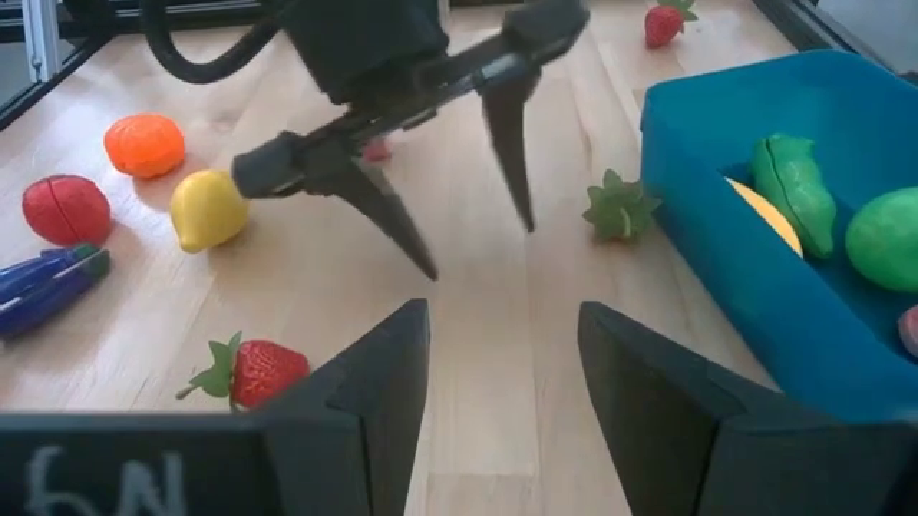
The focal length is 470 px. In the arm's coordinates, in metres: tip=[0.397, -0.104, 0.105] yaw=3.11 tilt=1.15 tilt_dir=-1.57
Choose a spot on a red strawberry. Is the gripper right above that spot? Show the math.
Red strawberry: pixel (256, 367)
Where the gripper would land: (503, 498)
Error right in the picture ~ -0.111 m
Error up in the picture ~ 0.050 m
Picture right, in the arm's axes = (cos(yaw), sin(yaw)) = (cos(3.11), sin(3.11)) = (-1.000, 0.032)
Picture up, in the arm's axes = (-sin(yaw), cos(yaw)) = (-0.032, -1.000)
Move = error right * picture right + error up * picture up = -0.111 * (-1.000, 0.032) + 0.050 * (-0.032, -1.000) = (0.109, -0.054) m
New position = tip + move = (0.397, -0.104) + (0.109, -0.054) = (0.506, -0.158) m
Distance to move = sqrt(0.109**2 + (-0.054)**2) = 0.122 m
Lined up (within 0.02 m)? 0.122 >= 0.02, so no
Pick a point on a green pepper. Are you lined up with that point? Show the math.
Green pepper: pixel (785, 169)
Where the gripper would land: (503, 498)
Error right in the picture ~ 0.166 m
Error up in the picture ~ 0.153 m
Picture right, in the arm's axes = (cos(yaw), sin(yaw)) = (cos(3.11), sin(3.11)) = (-1.000, 0.032)
Picture up, in the arm's axes = (-sin(yaw), cos(yaw)) = (-0.032, -1.000)
Move = error right * picture right + error up * picture up = 0.166 * (-1.000, 0.032) + 0.153 * (-0.032, -1.000) = (-0.171, -0.148) m
New position = tip + move = (0.397, -0.104) + (-0.171, -0.148) = (0.226, -0.252) m
Distance to move = sqrt((-0.171)**2 + (-0.148)**2) = 0.226 m
Lined up (within 0.02 m)? 0.226 >= 0.02, so no
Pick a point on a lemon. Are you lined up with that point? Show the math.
Lemon: pixel (208, 207)
Where the gripper would land: (503, 498)
Error right in the picture ~ -0.167 m
Error up in the picture ~ 0.153 m
Picture right, in the arm's axes = (cos(yaw), sin(yaw)) = (cos(3.11), sin(3.11)) = (-1.000, 0.032)
Picture up, in the arm's axes = (-sin(yaw), cos(yaw)) = (-0.032, -1.000)
Move = error right * picture right + error up * picture up = -0.167 * (-1.000, 0.032) + 0.153 * (-0.032, -1.000) = (0.162, -0.158) m
New position = tip + move = (0.397, -0.104) + (0.162, -0.158) = (0.559, -0.262) m
Distance to move = sqrt(0.162**2 + (-0.158)**2) = 0.226 m
Lined up (within 0.02 m)? 0.226 >= 0.02, so no
